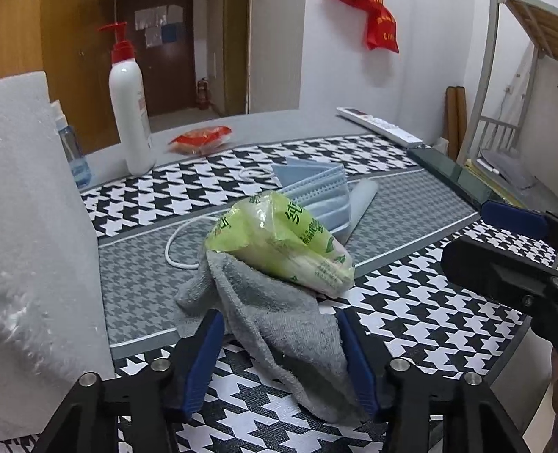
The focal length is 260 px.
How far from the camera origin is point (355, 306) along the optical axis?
0.526 ft

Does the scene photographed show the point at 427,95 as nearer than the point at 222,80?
Yes

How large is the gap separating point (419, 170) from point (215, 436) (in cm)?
37.8

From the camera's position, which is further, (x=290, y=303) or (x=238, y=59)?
(x=238, y=59)

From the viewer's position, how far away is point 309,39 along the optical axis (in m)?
1.048

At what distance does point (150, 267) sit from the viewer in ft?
0.593

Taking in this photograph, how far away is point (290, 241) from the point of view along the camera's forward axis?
0.140m

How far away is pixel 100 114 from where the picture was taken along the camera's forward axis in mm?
1727

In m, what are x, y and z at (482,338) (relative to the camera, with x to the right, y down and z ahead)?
(0.150, 0.078, 0.134)

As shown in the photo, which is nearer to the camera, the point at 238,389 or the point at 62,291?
the point at 62,291

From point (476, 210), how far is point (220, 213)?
0.304 metres

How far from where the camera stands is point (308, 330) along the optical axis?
108mm

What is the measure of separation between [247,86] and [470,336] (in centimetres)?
213.5

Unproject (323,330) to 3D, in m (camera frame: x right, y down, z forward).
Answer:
(0.019, 0.045, 0.106)

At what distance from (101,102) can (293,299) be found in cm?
253.9

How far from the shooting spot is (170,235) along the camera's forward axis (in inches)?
8.22

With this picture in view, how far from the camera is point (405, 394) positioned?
0.186 ft

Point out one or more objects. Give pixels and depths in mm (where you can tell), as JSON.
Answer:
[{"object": "grey towel", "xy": [277, 324], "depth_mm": 114}, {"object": "white foam block", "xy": [2, 248]}, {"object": "tissue pack", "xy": [290, 248], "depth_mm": 141}]
